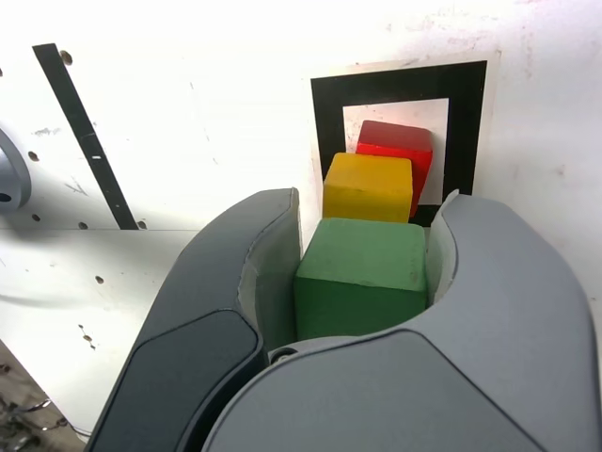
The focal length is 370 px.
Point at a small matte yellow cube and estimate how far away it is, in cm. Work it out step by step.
Location: (367, 187)
Endpoints: (325, 184), (412, 190)
Size in pixels = sqrt((412 - 325)**2 + (190 - 184)**2) = 87 px
Real size ~ 3.9 cm
Depth = focal length * real size / size in pixels = 370 * 3.9 / 87 = 16.6 cm
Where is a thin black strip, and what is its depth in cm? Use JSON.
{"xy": [47, 54], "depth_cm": 25.0}
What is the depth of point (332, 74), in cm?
21.6
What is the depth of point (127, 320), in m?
0.402
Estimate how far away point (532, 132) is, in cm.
20.9
